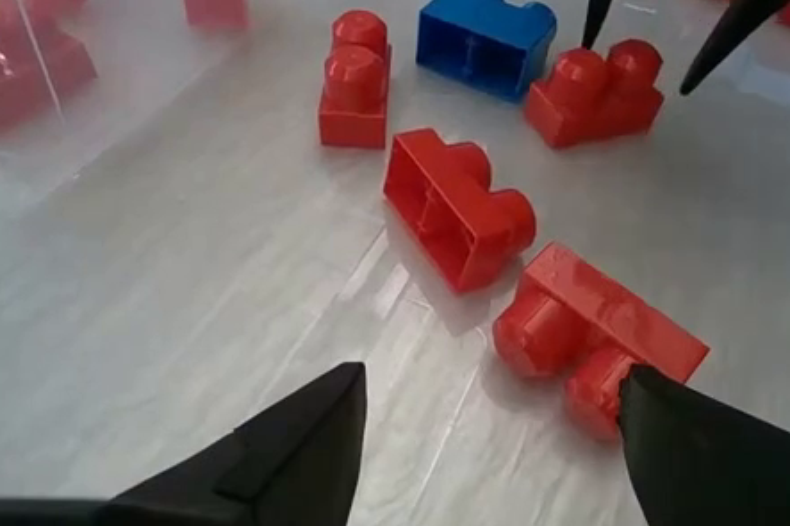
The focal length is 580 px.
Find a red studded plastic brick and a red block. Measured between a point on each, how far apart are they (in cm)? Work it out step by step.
Red studded plastic brick: at (596, 104), depth ≈ 28.2 cm
Red block: at (469, 221), depth ≈ 20.8 cm
Difference across the image ≈ 9.6 cm
Depth difference = 28.2 − 20.8 = 7.4 cm
Total distance = √(difference across the image² + depth difference²) = √(9.6² + 7.4²) = 12.1 cm
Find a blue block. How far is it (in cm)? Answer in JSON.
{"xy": [484, 36], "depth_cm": 28.7}
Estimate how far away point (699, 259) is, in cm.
25.3
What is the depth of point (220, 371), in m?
0.202
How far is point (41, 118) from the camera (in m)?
0.272
